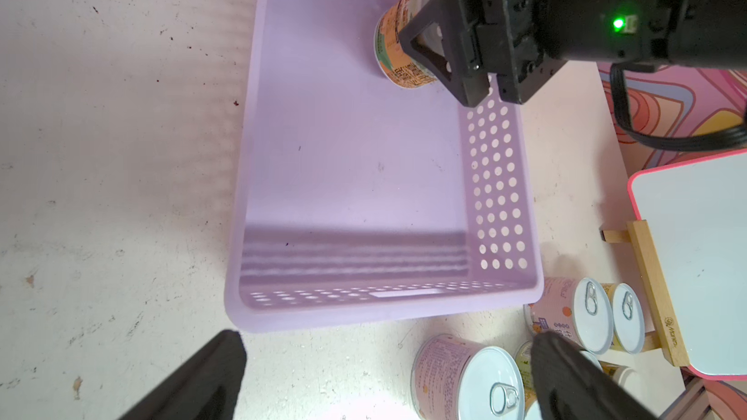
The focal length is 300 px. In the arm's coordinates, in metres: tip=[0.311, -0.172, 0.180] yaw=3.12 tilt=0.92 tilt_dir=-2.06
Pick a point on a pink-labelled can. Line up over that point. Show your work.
Pink-labelled can: pixel (468, 399)
Spot straight below the gripper: (306, 321)
Gap right in the picture ≈ 0.137 m
Gap up in the picture ≈ -0.060 m
Picture right, in the arm's axes = (cos(yaw), sin(yaw)) = (cos(3.12), sin(3.12)) = (-1.000, 0.022)
Picture up, in the arm's axes = (-sin(yaw), cos(yaw)) = (-0.022, -1.000)
Move = gap right × picture right + gap up × picture up = 0.137 × (-1.000, 0.022) + (-0.060) × (-0.022, -1.000) = (-0.136, 0.063) m
New position = tip + move = (0.311, -0.172) + (-0.136, 0.063) = (0.175, -0.109) m
Distance to move = √((-0.136)² + 0.063²) = 0.150 m
Lined up before moving (within 0.02 m)? 0.150 ≥ 0.02, so no
